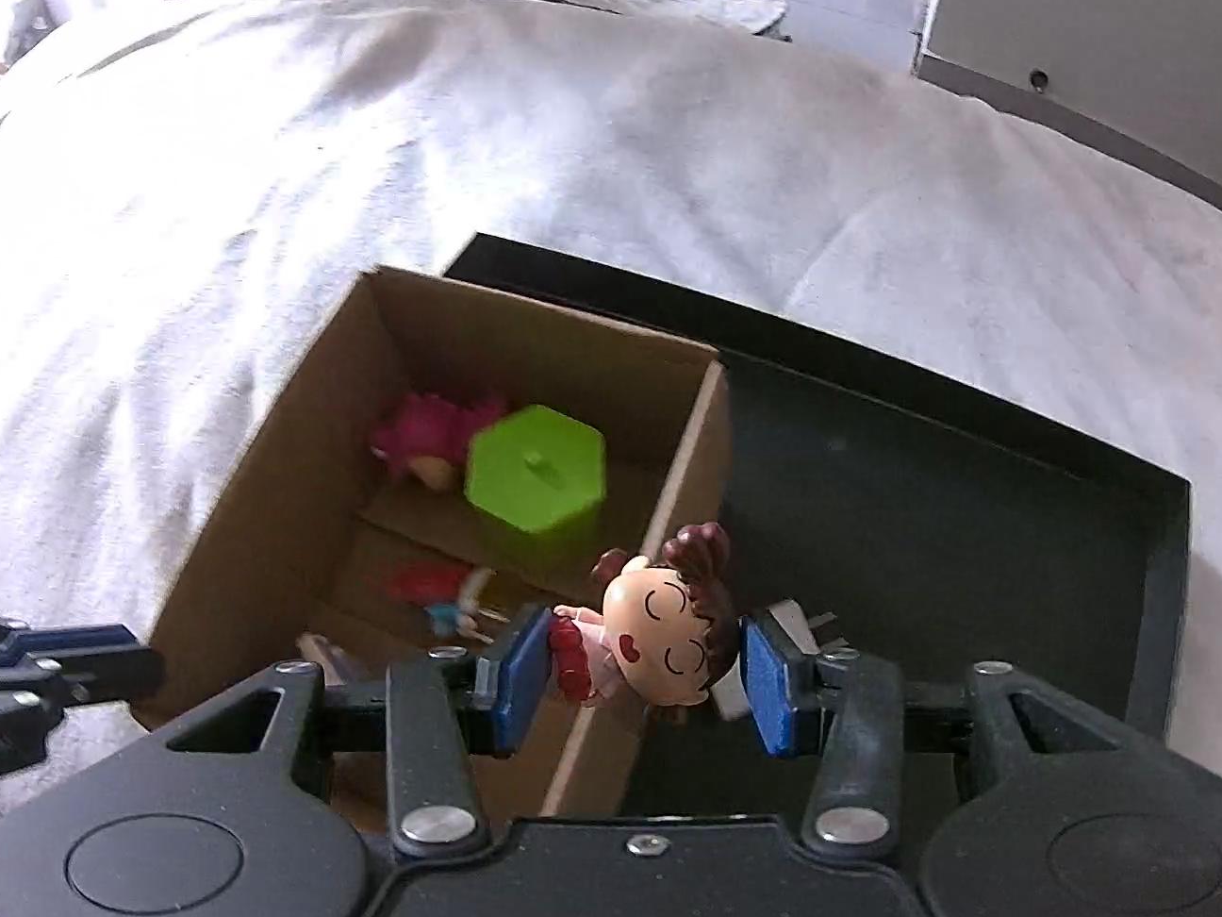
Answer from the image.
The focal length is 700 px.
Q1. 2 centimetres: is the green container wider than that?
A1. yes

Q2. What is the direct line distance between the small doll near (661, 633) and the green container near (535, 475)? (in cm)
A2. 14.8 centimetres

